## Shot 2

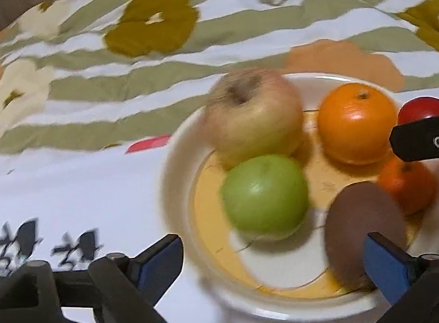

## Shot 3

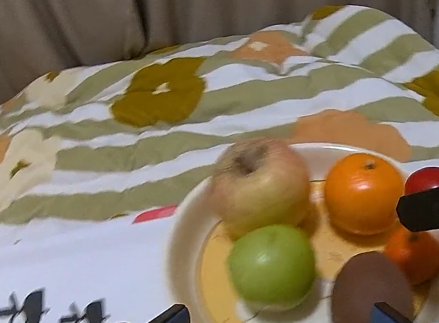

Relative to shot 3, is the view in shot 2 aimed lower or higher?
lower
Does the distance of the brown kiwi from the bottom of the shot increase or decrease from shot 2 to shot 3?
decrease
